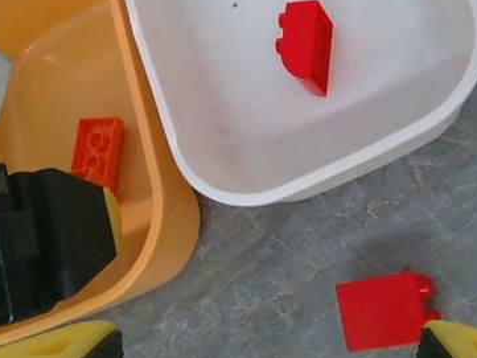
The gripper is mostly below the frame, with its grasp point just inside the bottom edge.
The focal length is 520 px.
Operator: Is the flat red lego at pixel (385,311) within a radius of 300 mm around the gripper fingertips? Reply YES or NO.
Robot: YES
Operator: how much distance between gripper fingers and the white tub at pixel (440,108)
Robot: Around 15.6 cm, I'd say.
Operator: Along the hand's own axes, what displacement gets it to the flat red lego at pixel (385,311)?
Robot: Go 5.4 cm to the right, 9.9 cm down and 11.4 cm forward.
